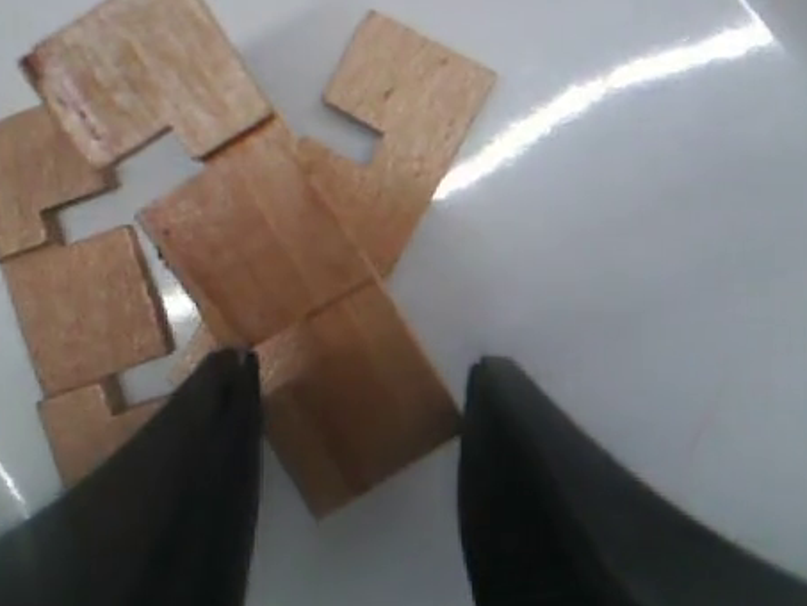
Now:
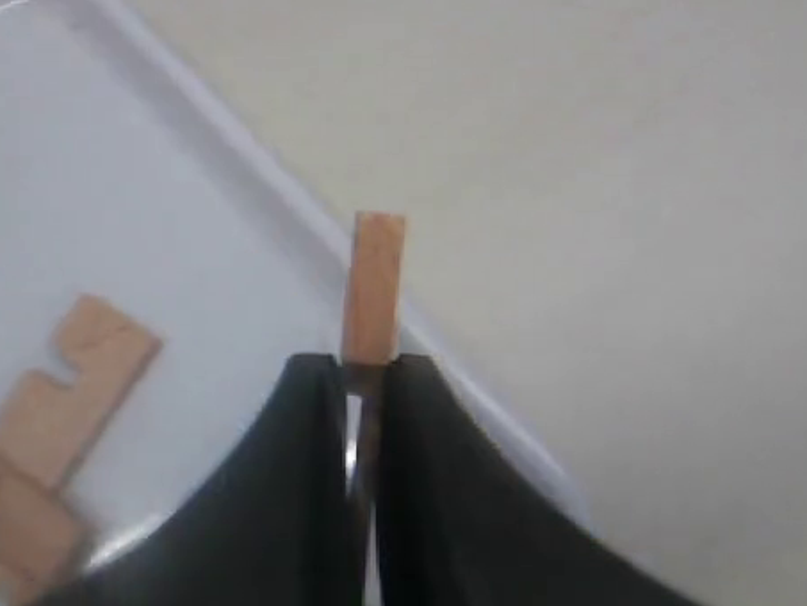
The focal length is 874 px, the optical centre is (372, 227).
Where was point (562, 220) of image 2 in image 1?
out of view
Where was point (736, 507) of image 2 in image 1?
out of view
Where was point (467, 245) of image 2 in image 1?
out of view
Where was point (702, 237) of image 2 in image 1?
out of view
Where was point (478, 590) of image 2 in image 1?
on the gripper
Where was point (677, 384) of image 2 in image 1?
out of view
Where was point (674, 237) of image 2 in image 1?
out of view
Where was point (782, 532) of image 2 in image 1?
out of view
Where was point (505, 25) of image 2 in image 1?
out of view
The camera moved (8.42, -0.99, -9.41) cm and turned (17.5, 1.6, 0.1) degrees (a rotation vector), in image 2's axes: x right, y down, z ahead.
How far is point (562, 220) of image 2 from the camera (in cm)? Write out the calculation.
Match in image 1: out of view, so can't triangulate
Depth ≈ 25.5 cm
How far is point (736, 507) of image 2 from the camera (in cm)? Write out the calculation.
Match in image 1: out of view, so can't triangulate
Depth ≈ 22.8 cm
